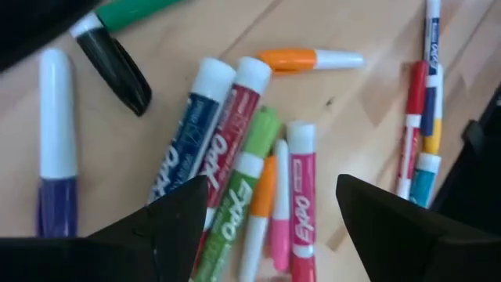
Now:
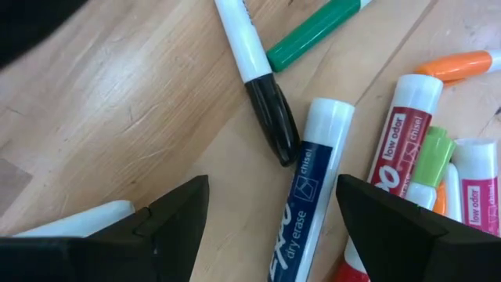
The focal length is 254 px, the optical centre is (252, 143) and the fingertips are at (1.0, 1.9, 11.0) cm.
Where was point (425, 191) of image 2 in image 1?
[255, 161]
